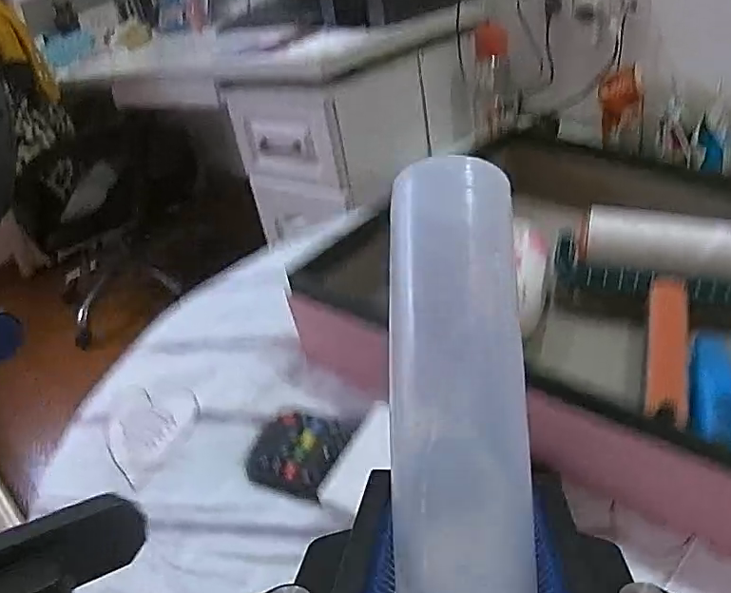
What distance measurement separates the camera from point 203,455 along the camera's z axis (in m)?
0.286

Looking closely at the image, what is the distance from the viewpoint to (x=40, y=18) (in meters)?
1.765

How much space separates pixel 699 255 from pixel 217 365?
0.286 metres

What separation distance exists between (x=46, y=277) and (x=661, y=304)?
2.340 m

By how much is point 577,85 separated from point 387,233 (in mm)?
1003

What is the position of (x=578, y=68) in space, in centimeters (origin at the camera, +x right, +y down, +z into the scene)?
(43.6, -49.7, 113.0)

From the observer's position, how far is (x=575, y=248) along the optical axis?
0.330 metres

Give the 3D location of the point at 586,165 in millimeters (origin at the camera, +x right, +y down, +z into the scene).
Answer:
(157, -97, 395)

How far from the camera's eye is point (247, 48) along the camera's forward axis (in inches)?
45.08

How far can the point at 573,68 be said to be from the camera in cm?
114.0

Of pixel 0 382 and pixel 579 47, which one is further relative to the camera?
pixel 0 382

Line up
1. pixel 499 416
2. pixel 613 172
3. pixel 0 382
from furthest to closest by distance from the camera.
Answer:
pixel 0 382 > pixel 613 172 > pixel 499 416

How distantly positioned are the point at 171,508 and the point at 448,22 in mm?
1113

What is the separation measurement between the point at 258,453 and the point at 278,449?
0.46 inches

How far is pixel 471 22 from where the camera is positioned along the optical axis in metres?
1.168

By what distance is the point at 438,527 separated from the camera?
91 millimetres

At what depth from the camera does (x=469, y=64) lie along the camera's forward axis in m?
1.178

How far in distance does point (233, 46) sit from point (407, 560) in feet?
4.393

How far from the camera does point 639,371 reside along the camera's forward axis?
274 millimetres

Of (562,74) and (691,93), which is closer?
(691,93)

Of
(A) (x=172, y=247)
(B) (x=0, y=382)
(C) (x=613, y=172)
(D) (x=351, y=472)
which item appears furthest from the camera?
(A) (x=172, y=247)

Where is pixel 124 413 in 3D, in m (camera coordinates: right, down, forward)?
(-0.144, 0.065, 0.320)

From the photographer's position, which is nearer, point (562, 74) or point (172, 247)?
point (562, 74)
